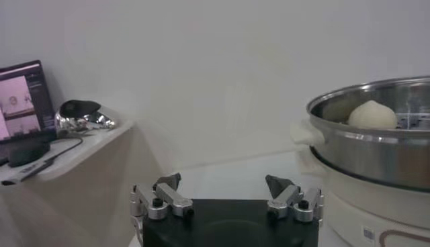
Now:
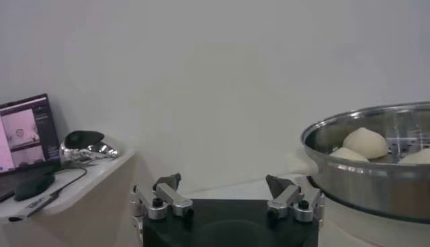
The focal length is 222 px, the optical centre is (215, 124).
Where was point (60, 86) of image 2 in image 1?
[53, 52]
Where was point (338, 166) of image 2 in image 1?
[346, 134]
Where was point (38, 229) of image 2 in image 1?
[37, 198]
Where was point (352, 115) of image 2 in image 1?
[362, 88]
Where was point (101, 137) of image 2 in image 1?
[98, 107]
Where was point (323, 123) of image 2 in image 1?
[331, 95]
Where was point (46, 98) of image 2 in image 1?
[39, 65]
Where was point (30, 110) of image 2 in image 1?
[23, 77]
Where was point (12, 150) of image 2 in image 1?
[6, 119]
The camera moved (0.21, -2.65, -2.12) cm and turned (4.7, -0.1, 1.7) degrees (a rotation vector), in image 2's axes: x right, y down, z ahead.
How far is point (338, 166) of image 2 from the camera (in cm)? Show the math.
In image 1: (346, 134)
Lens distortion: small
With the camera's turn undone = (346, 134) rotated by (-4.7, 0.1, -1.7) degrees = (348, 148)
Shift in y = 148 - 166 = -18 px
Pixels from centre = 148 - 124 = 24 px
Depth = (focal length · move down - pixels from centre · move ahead) / shift = (222 · (-2.65) - 24 · (-2.12)) / (-18) = (-588.3 - (-50.88)) / (-18) = -537.42 / (-18) = 29.9 cm
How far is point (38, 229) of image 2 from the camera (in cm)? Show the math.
In image 1: (37, 198)
Lens distortion: small
With the camera's turn undone = (37, 198) rotated by (-4.7, 0.1, -1.7) degrees = (34, 224)
Shift in y = 224 - 229 = -5 px, too small to triangulate
Estimated depth ≈ 84.9 cm
